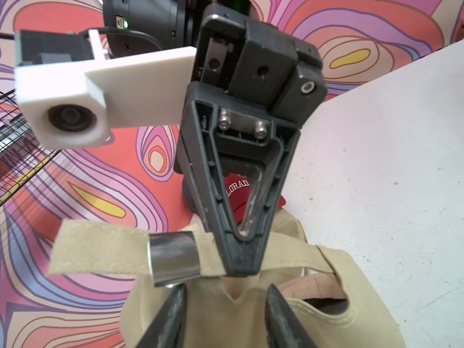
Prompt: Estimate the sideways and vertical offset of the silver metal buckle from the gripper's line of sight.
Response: 1.9 cm left / 2.7 cm up

